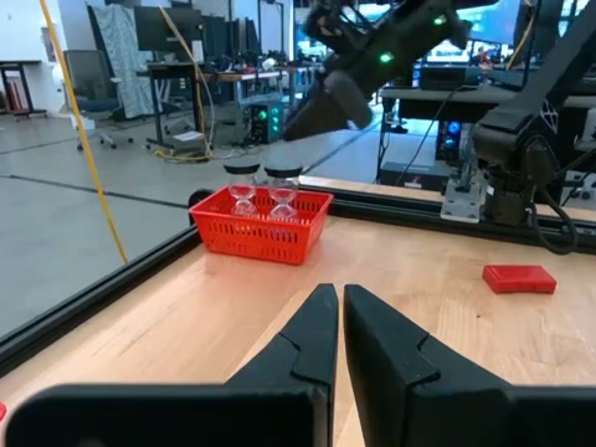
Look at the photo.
[request] The point at <183, 210> and the point at <283, 219>: distance in centimetres? Number only.
[reply] 253.7
[request] The point at <291, 339> and the point at <190, 129>: distance in centimetres? Number only.
[reply] 456.1
[request] The point at <539, 170> and the point at <281, 276>: distance in centimetres? Number only.
[reply] 33.6
[request] Depth of the point at <291, 339> from the viewer in centimetres? Number only.
[reply] 7.3
[request] Which one's further back, the point at <190, 129> or the point at <163, 355>?
[reply] point at <190, 129>
[request] what depth is the point at <539, 170> at
In centimetres, please. Number only.
[reply] 48.2
